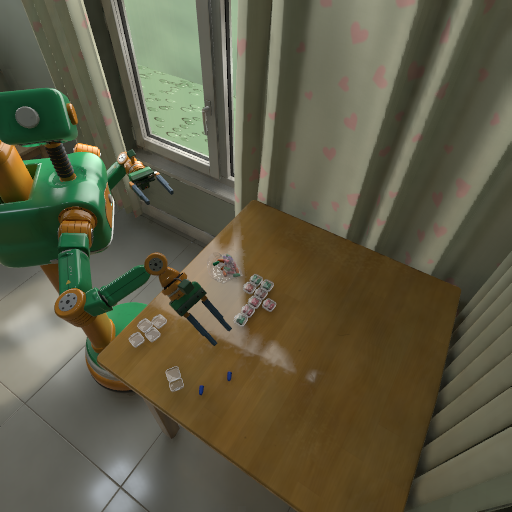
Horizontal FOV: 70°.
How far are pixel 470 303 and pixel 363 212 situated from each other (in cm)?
45.8

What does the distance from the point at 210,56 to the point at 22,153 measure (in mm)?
1381

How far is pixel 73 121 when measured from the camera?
2.788ft

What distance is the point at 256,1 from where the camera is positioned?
1016 mm

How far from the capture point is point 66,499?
141.4 centimetres

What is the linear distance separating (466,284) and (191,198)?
4.771 ft

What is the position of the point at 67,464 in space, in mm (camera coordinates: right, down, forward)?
(-774, 857, 1492)

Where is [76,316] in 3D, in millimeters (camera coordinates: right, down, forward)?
(-392, 132, 793)

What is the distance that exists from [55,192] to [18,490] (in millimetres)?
1250

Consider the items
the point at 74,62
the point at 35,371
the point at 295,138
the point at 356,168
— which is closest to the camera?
the point at 356,168

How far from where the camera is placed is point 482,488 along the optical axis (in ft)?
1.931

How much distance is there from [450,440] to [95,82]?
5.977 ft

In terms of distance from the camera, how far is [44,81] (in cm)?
215.4

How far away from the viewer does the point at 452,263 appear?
1.259 m

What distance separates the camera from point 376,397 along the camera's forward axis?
953 millimetres

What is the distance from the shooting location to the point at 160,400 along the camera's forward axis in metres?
0.935

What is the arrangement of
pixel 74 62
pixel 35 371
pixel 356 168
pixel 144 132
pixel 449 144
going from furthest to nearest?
pixel 144 132
pixel 35 371
pixel 74 62
pixel 356 168
pixel 449 144

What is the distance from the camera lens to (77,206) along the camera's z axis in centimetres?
95.4

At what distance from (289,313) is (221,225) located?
1.102 m

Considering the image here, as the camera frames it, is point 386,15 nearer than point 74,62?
Yes

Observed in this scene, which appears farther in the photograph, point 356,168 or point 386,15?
point 356,168

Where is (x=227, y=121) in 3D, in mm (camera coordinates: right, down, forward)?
(-135, -638, 1724)

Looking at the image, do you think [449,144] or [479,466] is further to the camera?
[449,144]
